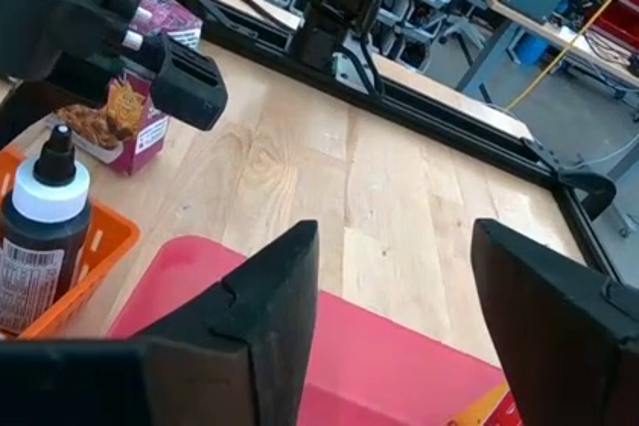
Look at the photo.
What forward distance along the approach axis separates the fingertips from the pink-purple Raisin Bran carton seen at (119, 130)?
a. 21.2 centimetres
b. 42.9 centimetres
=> a
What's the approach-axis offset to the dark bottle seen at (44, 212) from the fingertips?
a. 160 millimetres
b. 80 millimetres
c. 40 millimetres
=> b
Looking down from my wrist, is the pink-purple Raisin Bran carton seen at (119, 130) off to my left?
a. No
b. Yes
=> b
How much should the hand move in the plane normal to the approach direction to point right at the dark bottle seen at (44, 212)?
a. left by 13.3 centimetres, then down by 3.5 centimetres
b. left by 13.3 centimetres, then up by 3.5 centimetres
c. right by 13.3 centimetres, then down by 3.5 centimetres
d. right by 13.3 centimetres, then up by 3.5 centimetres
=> a
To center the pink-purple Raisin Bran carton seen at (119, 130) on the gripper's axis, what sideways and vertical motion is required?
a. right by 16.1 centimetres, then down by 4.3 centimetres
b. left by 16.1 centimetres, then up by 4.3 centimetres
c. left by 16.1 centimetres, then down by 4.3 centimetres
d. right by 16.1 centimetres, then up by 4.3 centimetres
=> c
